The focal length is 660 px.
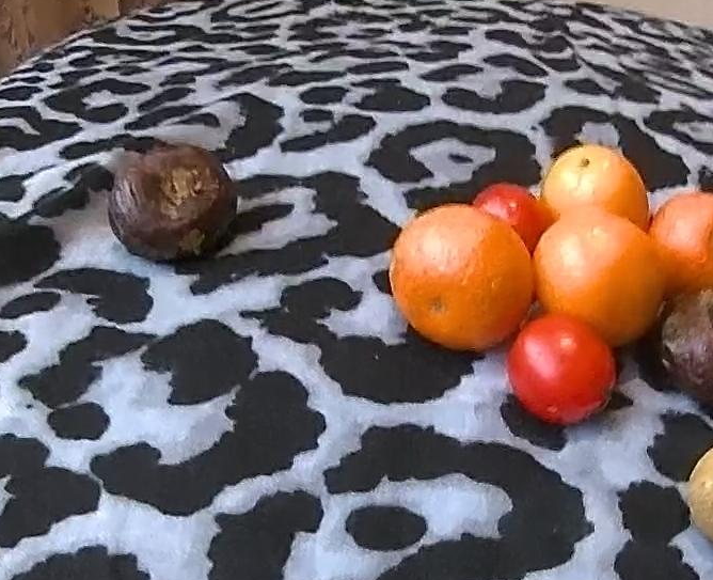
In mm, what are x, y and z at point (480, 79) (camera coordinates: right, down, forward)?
(64, -111, 328)

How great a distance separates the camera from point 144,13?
17.45 inches

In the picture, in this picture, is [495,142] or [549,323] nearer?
[549,323]

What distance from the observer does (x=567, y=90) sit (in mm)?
323

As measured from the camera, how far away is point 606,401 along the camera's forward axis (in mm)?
158

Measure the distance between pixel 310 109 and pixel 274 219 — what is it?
8.8cm

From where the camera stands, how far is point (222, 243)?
22.3 centimetres

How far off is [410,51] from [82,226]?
22.7 centimetres

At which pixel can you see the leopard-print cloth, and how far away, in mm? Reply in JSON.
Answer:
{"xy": [164, 460], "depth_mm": 150}

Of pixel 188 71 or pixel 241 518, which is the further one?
pixel 188 71

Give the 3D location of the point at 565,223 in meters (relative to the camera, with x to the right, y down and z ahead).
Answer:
(0.056, -0.019, 0.172)

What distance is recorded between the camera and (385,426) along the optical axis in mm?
159

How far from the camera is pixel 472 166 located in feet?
0.86

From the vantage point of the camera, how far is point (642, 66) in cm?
38.8

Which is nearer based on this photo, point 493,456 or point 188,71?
point 493,456

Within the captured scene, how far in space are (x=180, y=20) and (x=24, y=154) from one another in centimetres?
21.2

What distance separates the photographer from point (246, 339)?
184 millimetres

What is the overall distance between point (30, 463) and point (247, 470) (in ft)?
0.19
